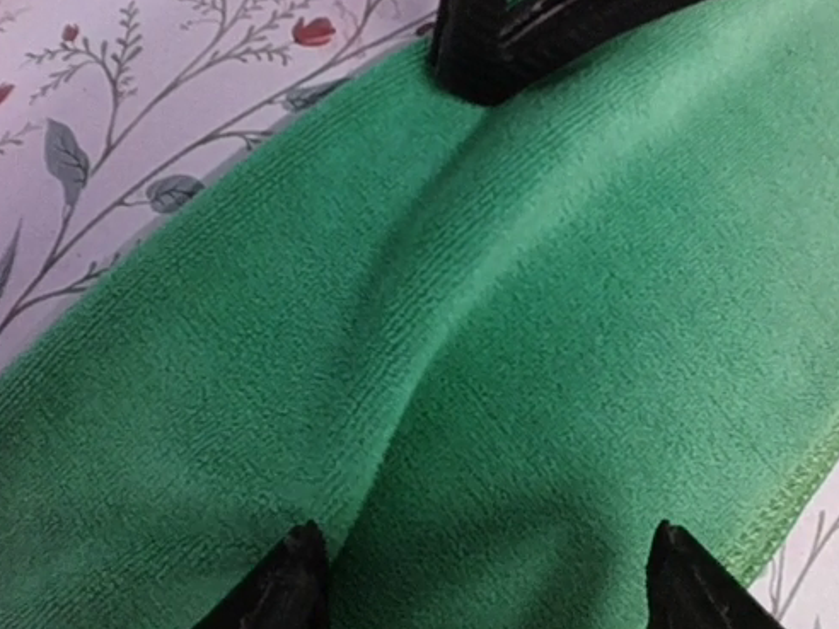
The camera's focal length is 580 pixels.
the green towel @ (480, 340) L-R distance from jaws ... 0.002 meters left
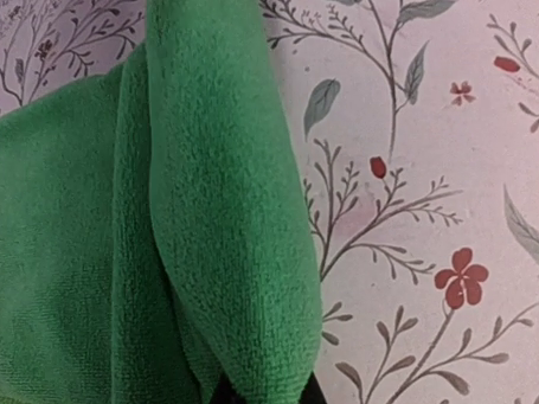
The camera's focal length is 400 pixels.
the green cloth @ (126, 250) L-R distance from jaws ... 0.044 meters left
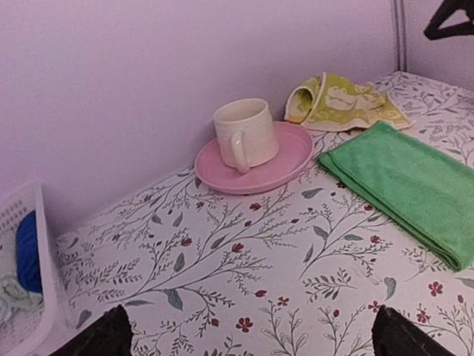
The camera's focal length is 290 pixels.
the pink saucer @ (301, 140) L-R distance from jaws ... 0.082 meters right
